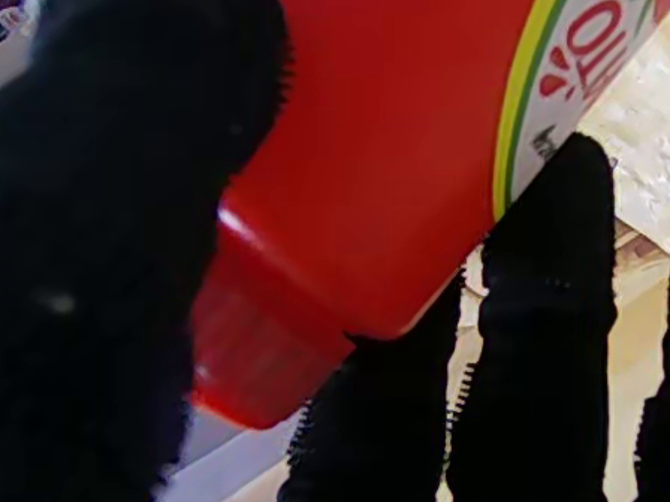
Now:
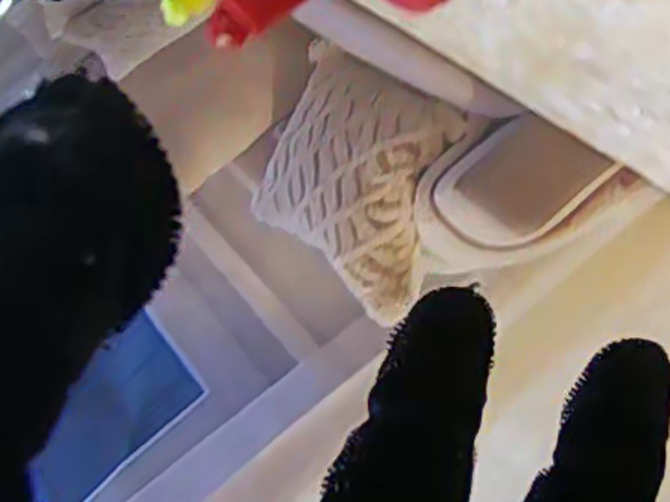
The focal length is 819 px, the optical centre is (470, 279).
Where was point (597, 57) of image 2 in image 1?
[630, 120]
